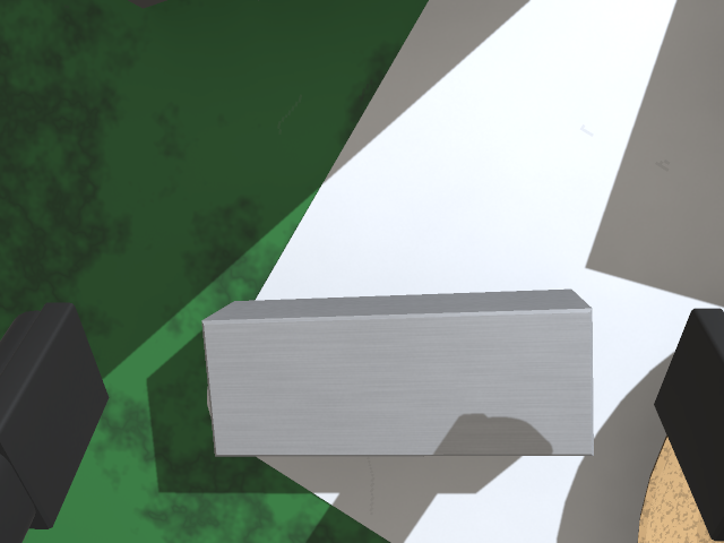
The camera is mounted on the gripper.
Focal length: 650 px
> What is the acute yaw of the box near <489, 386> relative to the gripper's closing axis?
~4°
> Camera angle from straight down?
~11°
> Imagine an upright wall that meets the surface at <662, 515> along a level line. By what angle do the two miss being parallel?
~56°
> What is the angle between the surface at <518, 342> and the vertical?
~90°
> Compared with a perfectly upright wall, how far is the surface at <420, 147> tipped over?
~90°
